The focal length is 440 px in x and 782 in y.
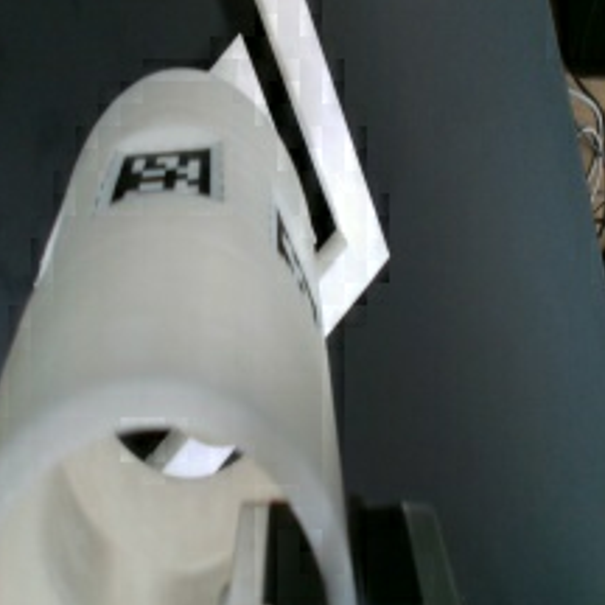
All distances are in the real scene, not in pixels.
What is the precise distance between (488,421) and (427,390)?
5.5 centimetres

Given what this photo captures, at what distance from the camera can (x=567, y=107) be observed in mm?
313

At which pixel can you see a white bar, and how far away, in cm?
(317, 147), 25.8 cm

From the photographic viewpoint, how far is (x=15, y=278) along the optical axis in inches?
10.52

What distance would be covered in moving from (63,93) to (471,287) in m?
0.28

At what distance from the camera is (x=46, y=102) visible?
0.837ft

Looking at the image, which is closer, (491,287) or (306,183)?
(306,183)

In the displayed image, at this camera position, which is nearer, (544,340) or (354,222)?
(354,222)

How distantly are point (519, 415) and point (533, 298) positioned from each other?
5.4cm

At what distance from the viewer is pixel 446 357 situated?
327 millimetres

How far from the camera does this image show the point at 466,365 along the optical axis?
0.33 m

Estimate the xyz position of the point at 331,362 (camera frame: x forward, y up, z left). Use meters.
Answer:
(0.311, -0.024, -0.021)

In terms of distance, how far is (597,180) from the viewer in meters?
1.23

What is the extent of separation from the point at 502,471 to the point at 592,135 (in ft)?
3.69

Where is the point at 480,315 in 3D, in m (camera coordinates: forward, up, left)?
(0.327, -0.005, -0.131)

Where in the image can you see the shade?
(183,301)

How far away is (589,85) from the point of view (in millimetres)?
1183

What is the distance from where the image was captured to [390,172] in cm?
29.8
